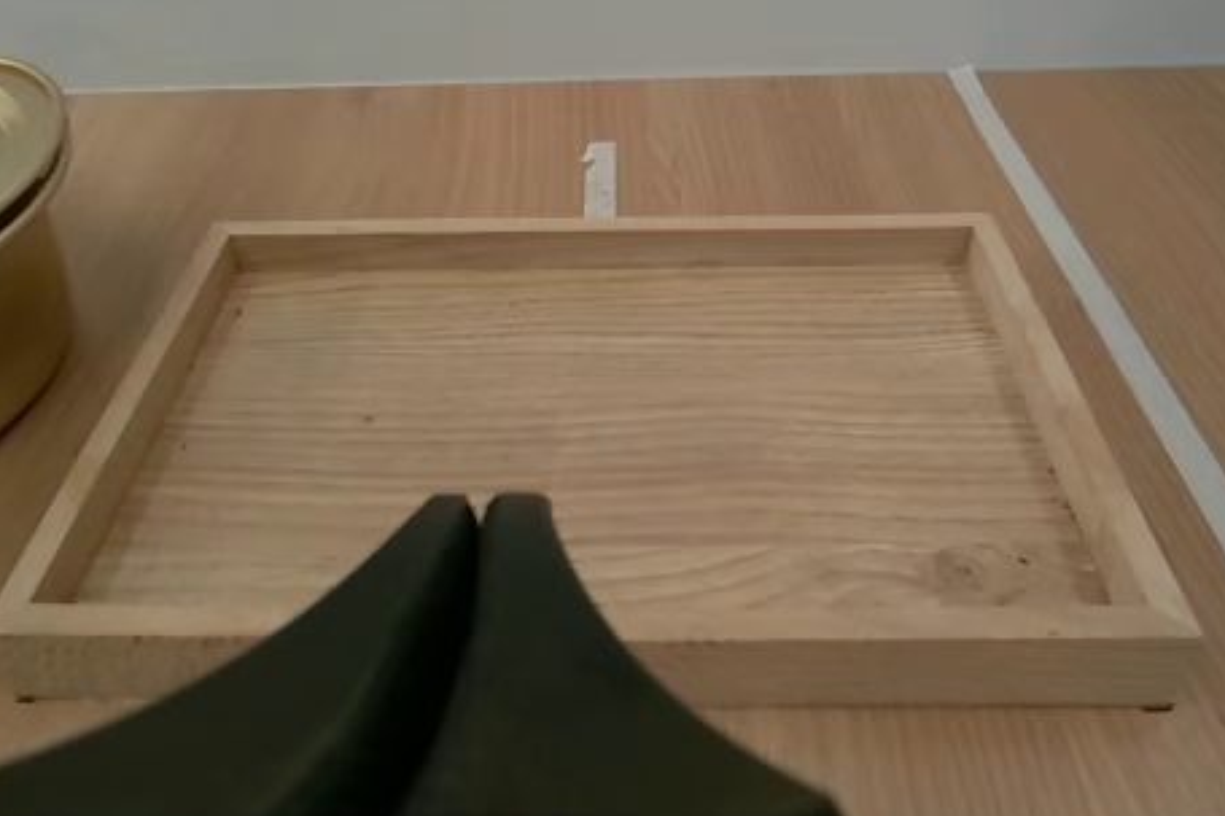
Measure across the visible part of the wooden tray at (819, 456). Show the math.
Real size ≈ 25.9 cm
Edges: (79, 460), (1110, 460)
Apparent size = 1110 − 79 = 1031 px
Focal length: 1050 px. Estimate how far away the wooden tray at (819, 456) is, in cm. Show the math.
Distance = focal length × real size ÷ apparent size = 1050 × 25.9 ÷ 1031 = 26.4 cm
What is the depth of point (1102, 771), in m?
0.21
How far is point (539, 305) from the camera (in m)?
0.33
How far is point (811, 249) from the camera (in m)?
0.34
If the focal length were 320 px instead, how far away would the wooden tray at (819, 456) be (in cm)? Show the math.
Distance = focal length × real size ÷ apparent size = 320 × 25.9 ÷ 1031 = 8.0 cm
